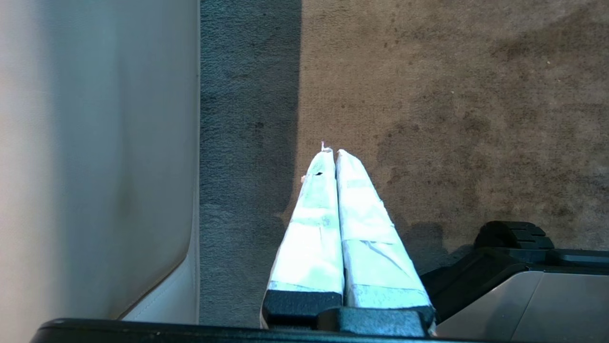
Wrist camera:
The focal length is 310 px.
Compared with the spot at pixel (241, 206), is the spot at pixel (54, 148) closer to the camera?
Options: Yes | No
Yes

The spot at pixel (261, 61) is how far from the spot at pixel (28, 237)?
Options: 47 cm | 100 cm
47 cm

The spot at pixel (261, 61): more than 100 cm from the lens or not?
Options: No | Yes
No

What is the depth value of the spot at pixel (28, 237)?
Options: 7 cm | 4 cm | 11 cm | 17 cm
17 cm

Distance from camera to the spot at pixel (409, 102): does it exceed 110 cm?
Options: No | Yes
No

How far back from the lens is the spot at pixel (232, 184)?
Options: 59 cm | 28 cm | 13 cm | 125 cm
59 cm

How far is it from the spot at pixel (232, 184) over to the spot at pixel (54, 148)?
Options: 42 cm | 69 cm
42 cm

